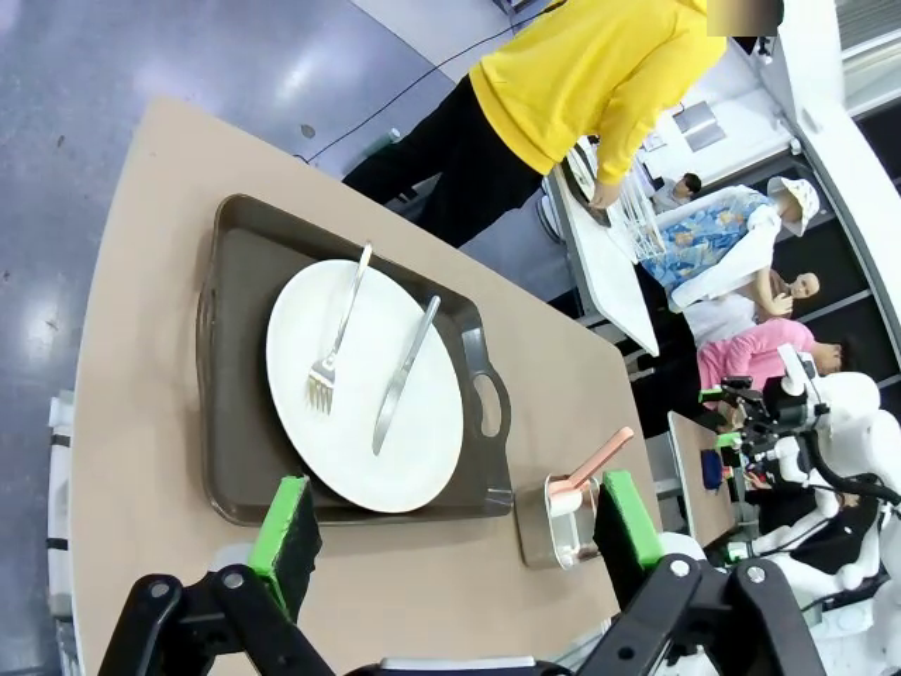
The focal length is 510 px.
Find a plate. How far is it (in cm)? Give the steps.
Pixel: (414, 465)
Edge pixels: (309, 266), (419, 505)
Span in pixels = √((419 − 309)² + (505 − 266)²) = 263 px
Physical span ≈ 25.2 cm
Distance from the camera = focal length × physical span / span in pixels = 510 × 25.2 / 263 = 48.9 cm
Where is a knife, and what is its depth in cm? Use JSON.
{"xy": [396, 387], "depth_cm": 52.2}
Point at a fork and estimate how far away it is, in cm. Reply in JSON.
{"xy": [320, 380], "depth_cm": 45.0}
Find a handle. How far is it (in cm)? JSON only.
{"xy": [368, 249], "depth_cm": 52.0}
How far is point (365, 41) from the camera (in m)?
2.566
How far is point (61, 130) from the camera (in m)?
1.026
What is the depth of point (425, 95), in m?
2.944
